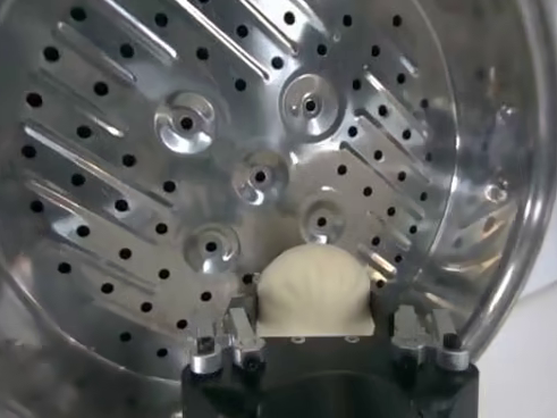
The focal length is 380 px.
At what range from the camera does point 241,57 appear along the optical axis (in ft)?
0.68

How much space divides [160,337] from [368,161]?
174mm

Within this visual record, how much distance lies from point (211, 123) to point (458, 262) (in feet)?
0.61

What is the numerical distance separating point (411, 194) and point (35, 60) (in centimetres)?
22.9

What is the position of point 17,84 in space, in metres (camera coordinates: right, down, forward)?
(-0.123, -0.058, 0.183)

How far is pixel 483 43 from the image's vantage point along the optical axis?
204 mm

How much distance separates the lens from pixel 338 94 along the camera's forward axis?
0.23 m

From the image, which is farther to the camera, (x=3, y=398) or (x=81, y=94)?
(x=81, y=94)

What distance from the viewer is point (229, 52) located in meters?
0.21

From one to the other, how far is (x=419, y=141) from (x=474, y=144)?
35mm

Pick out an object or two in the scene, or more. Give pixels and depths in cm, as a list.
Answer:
- perforated floor (161, 172): 21.2 cm

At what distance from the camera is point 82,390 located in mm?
206

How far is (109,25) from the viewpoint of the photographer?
18.8cm

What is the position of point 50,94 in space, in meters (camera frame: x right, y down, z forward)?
(-0.111, -0.056, 0.188)

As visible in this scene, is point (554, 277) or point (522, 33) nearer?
point (522, 33)

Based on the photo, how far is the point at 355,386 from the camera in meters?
0.13

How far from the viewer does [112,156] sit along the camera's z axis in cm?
20.4
